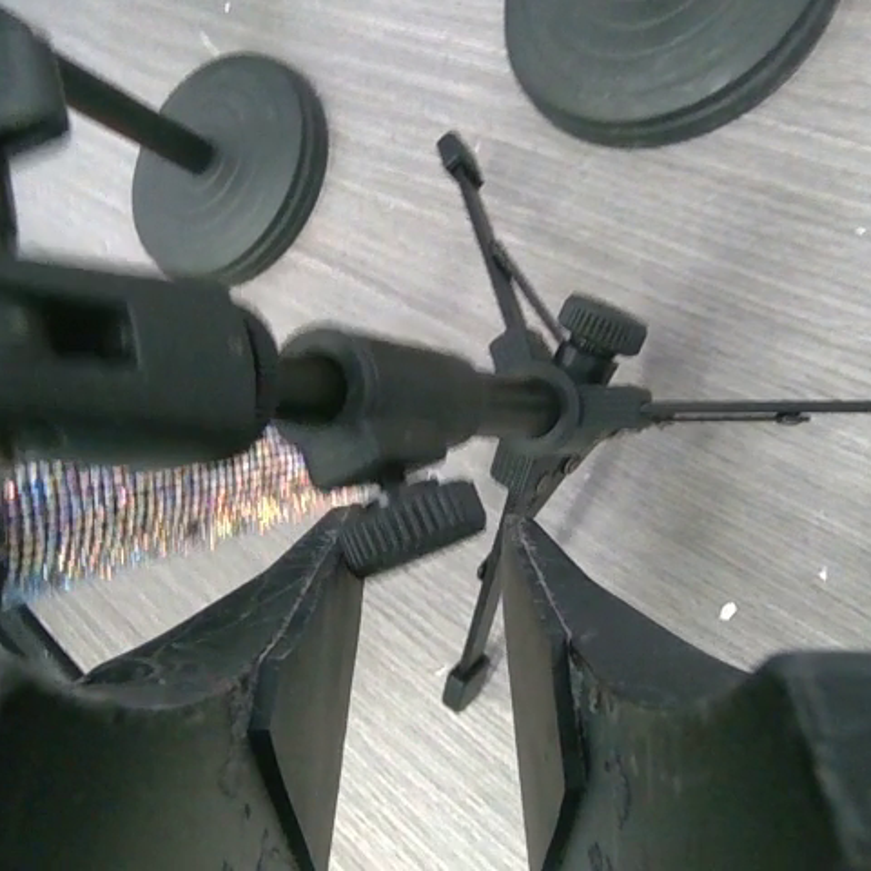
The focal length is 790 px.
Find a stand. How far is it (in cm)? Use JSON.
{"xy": [639, 73], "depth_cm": 25.3}
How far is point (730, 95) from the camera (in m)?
0.242
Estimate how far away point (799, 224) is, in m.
0.239
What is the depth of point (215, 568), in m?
0.338
